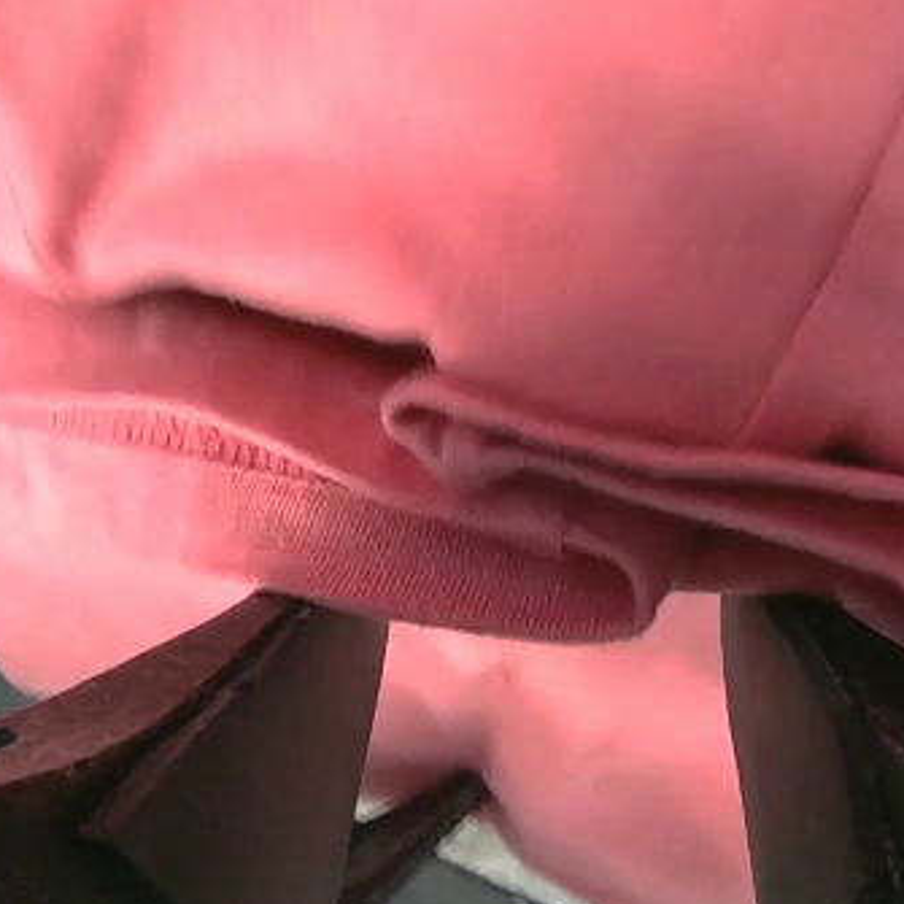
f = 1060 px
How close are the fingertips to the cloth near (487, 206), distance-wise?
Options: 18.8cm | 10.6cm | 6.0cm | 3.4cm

6.0cm

